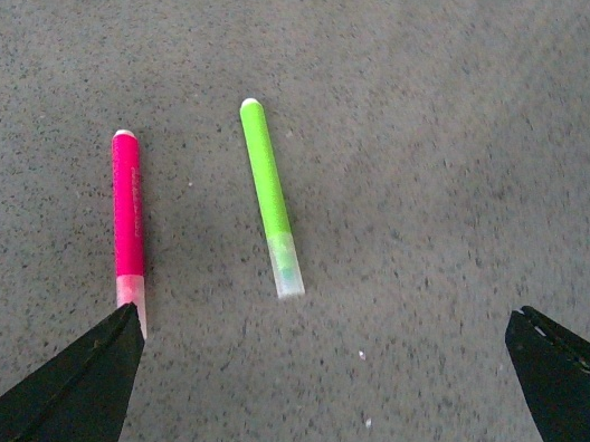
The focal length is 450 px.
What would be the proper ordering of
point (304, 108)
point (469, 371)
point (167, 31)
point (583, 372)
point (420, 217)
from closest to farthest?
point (583, 372)
point (469, 371)
point (420, 217)
point (304, 108)
point (167, 31)

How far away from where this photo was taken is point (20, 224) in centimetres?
26.3

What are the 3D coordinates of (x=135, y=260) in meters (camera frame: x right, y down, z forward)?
(-0.090, 0.022, 0.247)

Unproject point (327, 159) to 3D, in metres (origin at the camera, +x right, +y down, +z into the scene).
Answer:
(0.021, -0.040, 0.288)

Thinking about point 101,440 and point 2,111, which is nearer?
point 101,440

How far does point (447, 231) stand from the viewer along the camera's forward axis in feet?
0.89

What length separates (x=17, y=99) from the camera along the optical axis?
29.7 centimetres

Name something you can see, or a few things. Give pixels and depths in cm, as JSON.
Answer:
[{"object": "pink pen", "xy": [127, 213], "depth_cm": 25.5}]

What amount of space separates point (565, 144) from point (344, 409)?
8.85 inches

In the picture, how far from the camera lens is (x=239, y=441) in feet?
0.74

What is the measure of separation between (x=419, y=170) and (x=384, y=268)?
0.232ft

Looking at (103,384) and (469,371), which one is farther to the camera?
(469,371)

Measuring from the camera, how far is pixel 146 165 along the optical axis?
0.28 meters

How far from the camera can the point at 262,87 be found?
307 mm

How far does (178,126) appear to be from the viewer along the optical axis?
293 mm

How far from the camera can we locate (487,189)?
0.28 metres

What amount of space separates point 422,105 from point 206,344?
0.691ft

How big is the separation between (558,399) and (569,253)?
22.0cm
